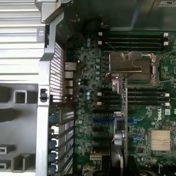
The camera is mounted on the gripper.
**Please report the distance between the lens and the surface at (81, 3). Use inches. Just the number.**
11.5

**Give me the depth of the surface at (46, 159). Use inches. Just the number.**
9.3

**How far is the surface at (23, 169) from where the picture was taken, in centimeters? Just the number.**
37.1

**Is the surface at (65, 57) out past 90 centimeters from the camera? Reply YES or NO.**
NO

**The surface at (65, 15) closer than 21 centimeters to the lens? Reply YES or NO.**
NO

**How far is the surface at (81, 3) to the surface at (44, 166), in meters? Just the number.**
0.263

